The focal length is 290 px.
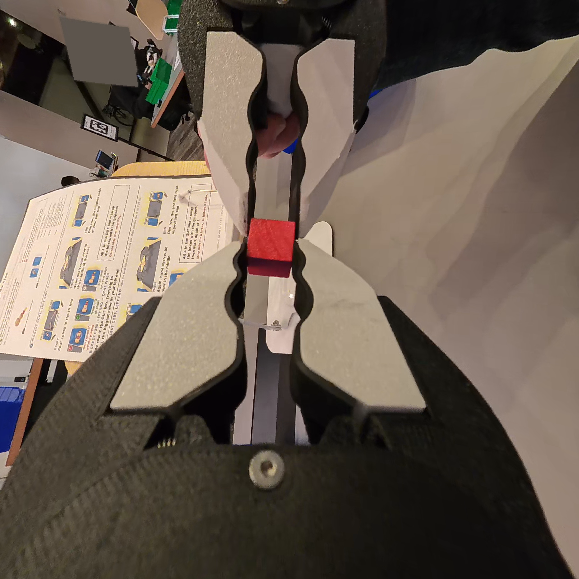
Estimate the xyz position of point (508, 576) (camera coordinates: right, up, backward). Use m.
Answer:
(0.029, -0.038, -0.044)

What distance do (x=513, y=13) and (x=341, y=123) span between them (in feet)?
0.587

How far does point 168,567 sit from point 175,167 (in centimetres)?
48.7

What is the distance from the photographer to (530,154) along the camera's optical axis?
0.983 ft

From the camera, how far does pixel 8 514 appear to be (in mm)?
47

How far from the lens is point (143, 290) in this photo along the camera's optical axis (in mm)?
395

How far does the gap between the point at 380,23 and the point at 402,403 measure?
15.8 cm

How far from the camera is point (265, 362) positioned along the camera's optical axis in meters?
0.568

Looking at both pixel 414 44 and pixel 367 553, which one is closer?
pixel 367 553

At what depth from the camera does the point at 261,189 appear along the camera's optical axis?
69.1 cm

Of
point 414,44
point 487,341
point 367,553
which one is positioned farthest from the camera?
point 487,341

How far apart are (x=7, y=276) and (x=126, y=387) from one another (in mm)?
616

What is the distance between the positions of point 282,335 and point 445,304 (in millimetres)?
279

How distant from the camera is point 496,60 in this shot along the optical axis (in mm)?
334

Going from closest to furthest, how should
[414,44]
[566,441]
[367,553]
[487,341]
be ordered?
[367,553] → [414,44] → [566,441] → [487,341]

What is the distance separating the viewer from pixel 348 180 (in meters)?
0.480

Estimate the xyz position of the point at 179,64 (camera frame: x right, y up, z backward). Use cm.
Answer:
(-78.7, 159.8, -187.9)

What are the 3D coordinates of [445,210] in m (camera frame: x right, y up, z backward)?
(0.184, 0.097, -0.355)

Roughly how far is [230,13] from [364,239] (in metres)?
0.347

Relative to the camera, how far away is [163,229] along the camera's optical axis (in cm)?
41.4

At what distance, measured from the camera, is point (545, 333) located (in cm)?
27.6

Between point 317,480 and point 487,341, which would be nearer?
point 317,480

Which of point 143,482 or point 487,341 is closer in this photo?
point 143,482
